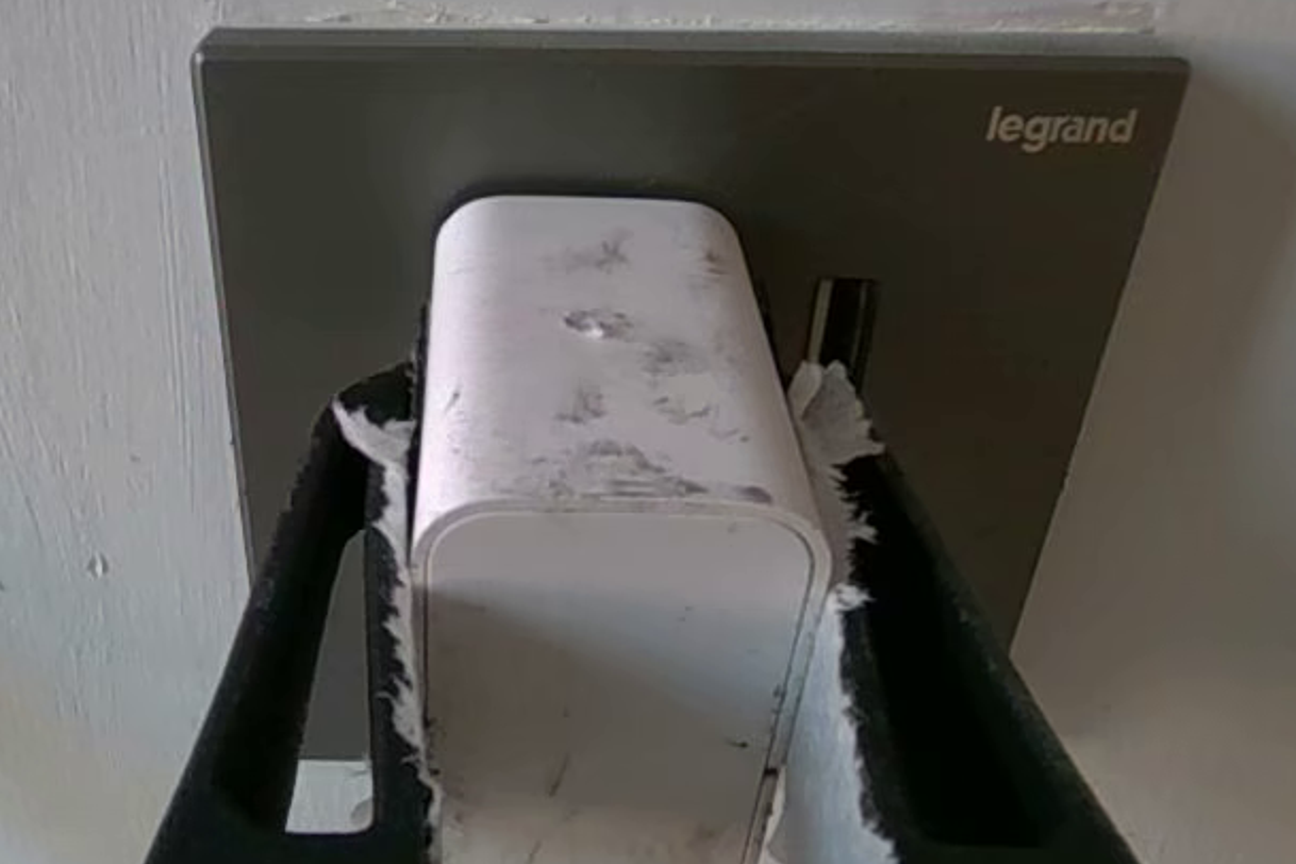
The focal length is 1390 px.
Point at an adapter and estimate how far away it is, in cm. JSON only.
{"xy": [618, 635], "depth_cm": 10.1}
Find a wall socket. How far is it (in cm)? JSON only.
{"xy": [1018, 247], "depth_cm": 13.9}
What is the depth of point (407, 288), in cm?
14.4
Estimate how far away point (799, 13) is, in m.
0.135
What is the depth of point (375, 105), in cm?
13.3
